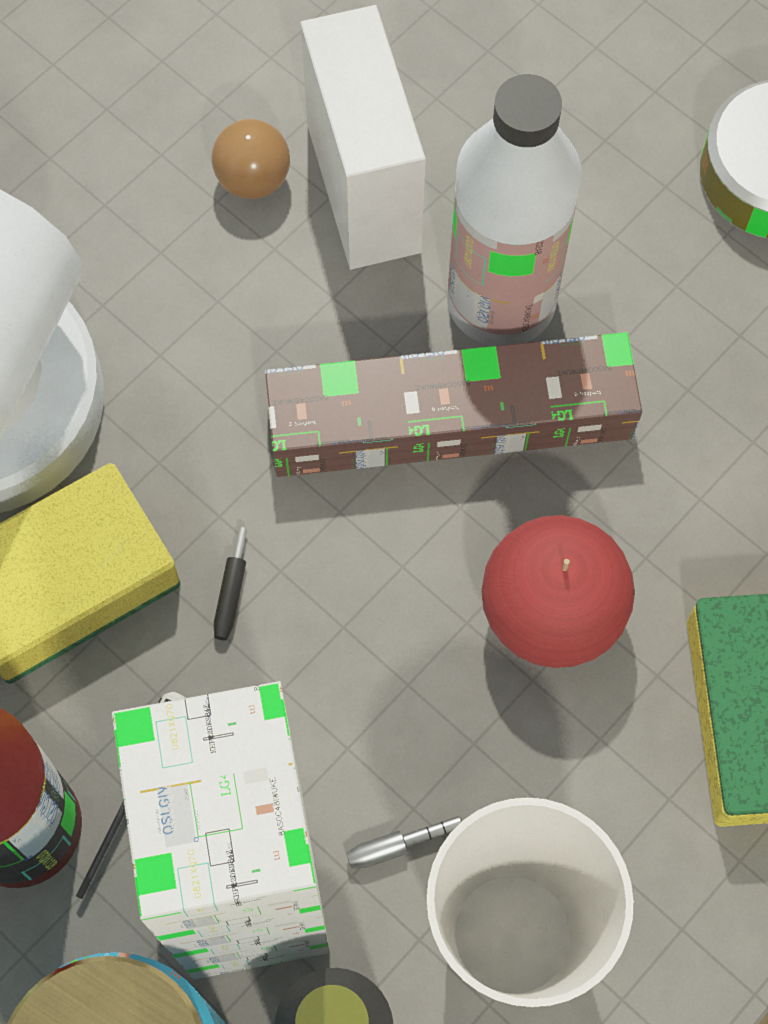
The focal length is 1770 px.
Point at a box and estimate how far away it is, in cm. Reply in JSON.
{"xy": [363, 136], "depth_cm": 88.3}
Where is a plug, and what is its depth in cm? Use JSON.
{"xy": [230, 590], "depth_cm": 88.8}
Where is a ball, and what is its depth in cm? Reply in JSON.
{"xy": [250, 158], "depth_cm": 94.3}
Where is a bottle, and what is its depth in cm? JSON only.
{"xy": [512, 216], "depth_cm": 82.5}
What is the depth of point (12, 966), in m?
0.832
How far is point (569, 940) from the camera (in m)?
0.832
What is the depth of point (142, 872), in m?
0.651
